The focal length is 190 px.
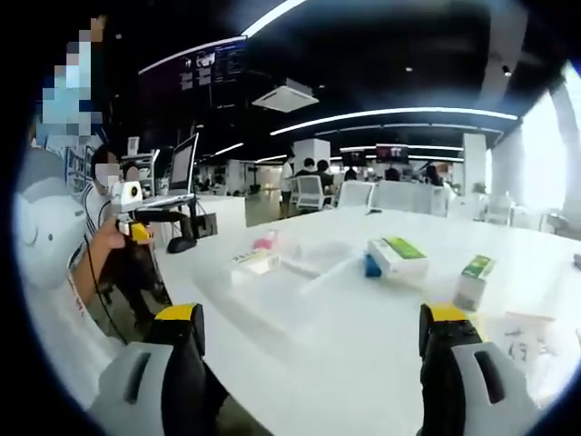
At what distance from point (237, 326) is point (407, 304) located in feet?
0.808

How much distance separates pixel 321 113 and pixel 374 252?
454.2 centimetres

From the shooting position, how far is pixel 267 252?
1.253 ft

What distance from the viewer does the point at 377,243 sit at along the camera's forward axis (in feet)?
1.170

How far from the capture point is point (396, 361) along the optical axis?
0.150 meters

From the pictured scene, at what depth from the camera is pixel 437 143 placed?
4296mm

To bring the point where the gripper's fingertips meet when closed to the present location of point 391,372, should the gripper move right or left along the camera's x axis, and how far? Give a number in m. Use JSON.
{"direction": "right", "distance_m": 0.071}

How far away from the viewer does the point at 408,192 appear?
1.423m

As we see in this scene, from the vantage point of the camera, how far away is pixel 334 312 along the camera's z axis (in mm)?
248

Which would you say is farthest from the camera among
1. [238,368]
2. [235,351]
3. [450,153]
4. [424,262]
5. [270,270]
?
[450,153]

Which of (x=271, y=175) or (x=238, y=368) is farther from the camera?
(x=271, y=175)

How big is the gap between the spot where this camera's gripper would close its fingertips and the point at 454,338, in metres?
0.089

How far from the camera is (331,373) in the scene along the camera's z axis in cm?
14.7

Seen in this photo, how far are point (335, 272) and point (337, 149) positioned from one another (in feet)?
18.274

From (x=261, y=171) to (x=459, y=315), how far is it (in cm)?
517.1

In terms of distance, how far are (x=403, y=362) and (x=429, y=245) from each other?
1.432ft

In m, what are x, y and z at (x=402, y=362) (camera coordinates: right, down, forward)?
(0.098, 0.151, 0.147)

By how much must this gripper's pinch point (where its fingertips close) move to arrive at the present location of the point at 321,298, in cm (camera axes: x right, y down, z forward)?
(0.7, 6.5, 15.9)

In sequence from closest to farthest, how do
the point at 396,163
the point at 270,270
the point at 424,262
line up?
the point at 424,262, the point at 270,270, the point at 396,163

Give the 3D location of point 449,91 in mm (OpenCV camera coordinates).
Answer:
(2566, -2398, 2211)

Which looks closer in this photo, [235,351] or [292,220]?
[235,351]

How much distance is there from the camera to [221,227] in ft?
6.513

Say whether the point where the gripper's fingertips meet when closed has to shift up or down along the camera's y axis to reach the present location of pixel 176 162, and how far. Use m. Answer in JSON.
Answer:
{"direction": "up", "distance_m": 0.344}

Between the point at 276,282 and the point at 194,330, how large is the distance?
0.267 m

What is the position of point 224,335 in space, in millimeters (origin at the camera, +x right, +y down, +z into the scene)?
(-107, 142, 193)

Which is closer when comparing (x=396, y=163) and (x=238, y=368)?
(x=238, y=368)

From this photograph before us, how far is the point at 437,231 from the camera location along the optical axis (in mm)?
644
